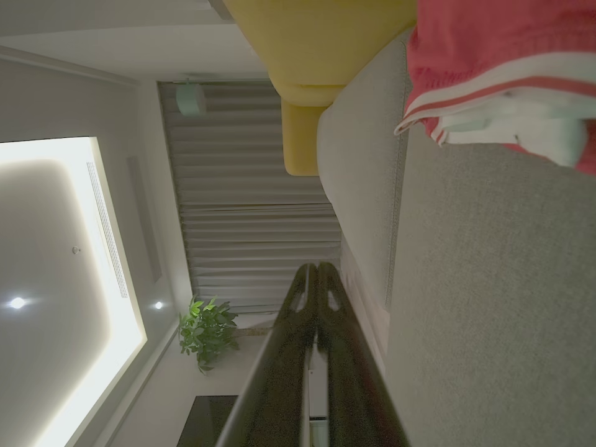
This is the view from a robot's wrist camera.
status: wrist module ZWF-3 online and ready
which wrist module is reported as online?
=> ZWF-3
what is distance of the red garment located at (x=536, y=74) to the camera
Measure in metres.
=> 0.099
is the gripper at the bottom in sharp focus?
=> no, it's a bit blurry
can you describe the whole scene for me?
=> it's an indoor room seen sideways, with a grey sofa, yellow cushioned parts and a red piece of clothing with white trim lying on it. behind it there are grey curtains, a leafy green plant and a ceiling with a glowing recessed light. a dark gripper pokes in from the bottom edge.
How far back is the point at (x=379, y=195) relative to the point at (x=404, y=351), as seen by the camera in metres?
=> 0.258
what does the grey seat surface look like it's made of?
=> woven fabric
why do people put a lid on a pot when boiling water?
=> the lid traps heat so the water boils faster.
How far from the camera would you say the point at (x=130, y=228) is in metres?
=> 3.345
